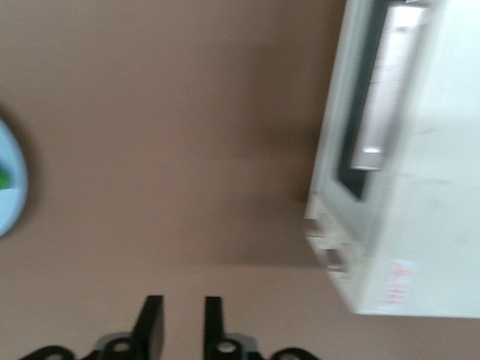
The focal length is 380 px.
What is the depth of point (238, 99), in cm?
48.5
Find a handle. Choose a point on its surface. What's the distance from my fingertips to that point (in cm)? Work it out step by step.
Where the fingertips would meet: pixel (189, 311), depth ≈ 15.5 cm
Handle: pixel (404, 17), depth ≈ 28.5 cm
Forward = object depth - fingertip depth = 28.5 - 15.5 = 13.0 cm
Right of the fingertips ≈ 15.7 cm
Down from the fingertips ≈ -18.0 cm
Distance = √(forward² + right² + down²) = √(13.0² + 15.7² + (-18.0)²) = 27.2 cm
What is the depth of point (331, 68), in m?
0.481
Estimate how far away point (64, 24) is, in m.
0.438
